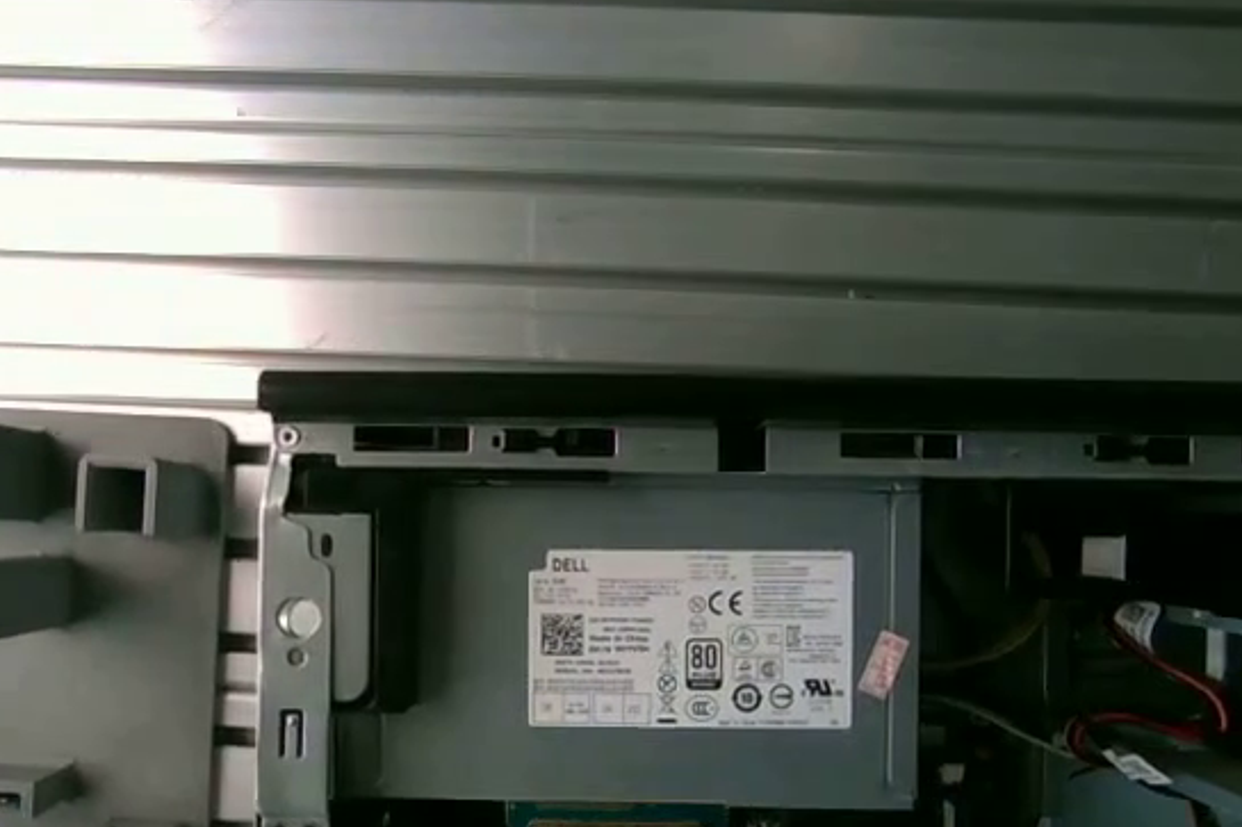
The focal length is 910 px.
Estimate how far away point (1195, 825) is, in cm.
31.6
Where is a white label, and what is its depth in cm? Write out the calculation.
Position in the image: (648, 639)
Endpoints: (529, 640), (851, 640)
Apparent size = 851 - 529 = 322 px
Physical size ≈ 7.7 cm
Depth = focal length * physical size / apparent size = 910 * 7.7 / 322 = 21.8 cm
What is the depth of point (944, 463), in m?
0.206
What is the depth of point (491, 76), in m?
0.379
